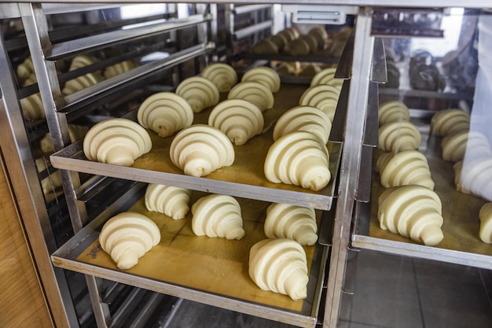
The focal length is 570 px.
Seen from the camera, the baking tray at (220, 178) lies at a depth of 0.846 metres.
